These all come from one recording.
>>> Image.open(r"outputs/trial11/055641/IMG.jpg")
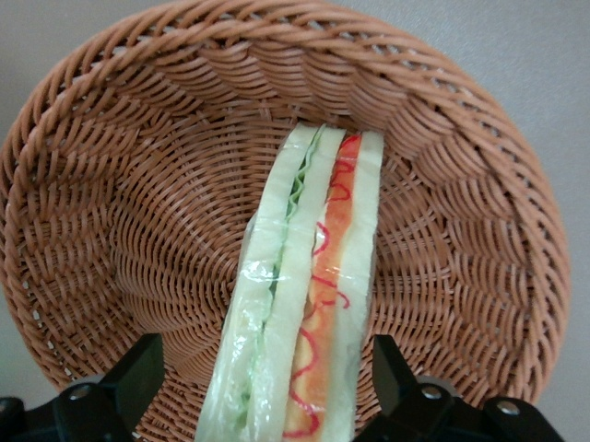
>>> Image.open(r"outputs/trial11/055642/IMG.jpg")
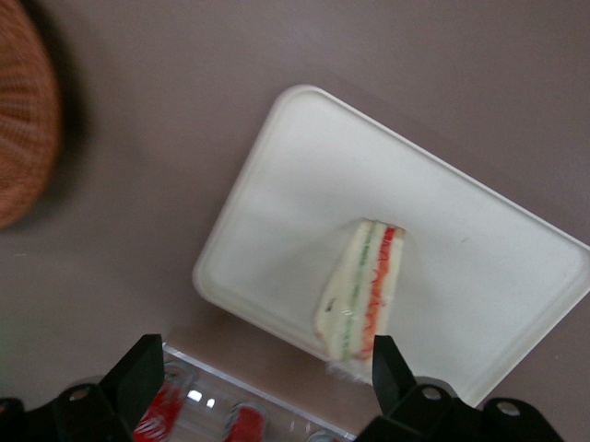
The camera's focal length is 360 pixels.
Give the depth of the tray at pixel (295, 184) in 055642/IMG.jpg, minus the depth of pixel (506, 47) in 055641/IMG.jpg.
20.5 cm.
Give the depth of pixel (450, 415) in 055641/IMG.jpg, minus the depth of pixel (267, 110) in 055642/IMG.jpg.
-25.7 cm.
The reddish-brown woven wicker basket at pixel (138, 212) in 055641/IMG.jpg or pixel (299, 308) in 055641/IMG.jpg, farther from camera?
The reddish-brown woven wicker basket at pixel (138, 212) in 055641/IMG.jpg.
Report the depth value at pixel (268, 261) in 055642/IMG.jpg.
About 40.4 cm.
